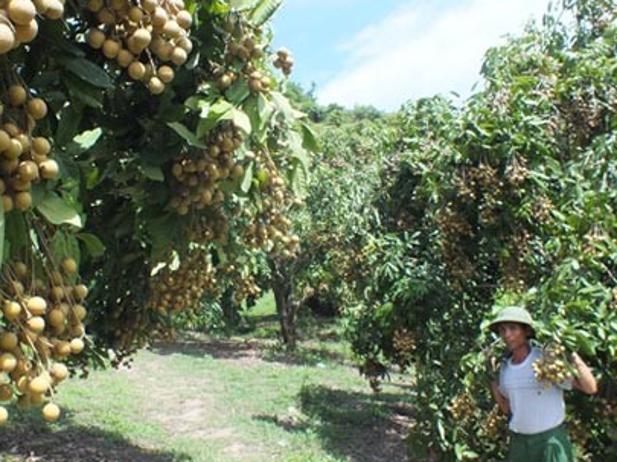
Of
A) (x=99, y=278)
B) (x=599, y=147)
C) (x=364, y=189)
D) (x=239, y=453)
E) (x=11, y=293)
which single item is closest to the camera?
(x=11, y=293)

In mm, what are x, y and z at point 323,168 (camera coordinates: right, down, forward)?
(284, -1224, 13120)

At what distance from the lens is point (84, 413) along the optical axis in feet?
21.6

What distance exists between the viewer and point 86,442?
527 centimetres

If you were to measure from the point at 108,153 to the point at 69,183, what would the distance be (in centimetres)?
61

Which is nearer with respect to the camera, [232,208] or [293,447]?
[232,208]

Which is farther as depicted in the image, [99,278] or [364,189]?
[364,189]

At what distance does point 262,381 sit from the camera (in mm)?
9850

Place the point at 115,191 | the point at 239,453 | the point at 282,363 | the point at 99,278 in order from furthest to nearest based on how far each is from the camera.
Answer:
the point at 282,363 → the point at 239,453 → the point at 99,278 → the point at 115,191

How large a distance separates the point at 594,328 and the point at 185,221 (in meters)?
2.73

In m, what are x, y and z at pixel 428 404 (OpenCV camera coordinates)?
(0.93, 1.35, 5.35)

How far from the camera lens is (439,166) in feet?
17.6

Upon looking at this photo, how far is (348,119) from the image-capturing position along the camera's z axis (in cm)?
3936

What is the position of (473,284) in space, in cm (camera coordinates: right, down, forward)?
(133, 43, 562)

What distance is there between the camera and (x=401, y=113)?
697 cm

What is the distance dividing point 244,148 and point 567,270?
273 centimetres

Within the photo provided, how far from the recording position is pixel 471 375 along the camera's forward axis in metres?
4.73

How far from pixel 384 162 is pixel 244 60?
16.4 feet

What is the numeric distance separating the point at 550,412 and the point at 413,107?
3.59m

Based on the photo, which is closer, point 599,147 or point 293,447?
point 599,147

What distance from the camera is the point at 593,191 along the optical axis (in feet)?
15.7

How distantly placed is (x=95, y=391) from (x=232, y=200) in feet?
21.2

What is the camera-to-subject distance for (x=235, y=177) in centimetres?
228
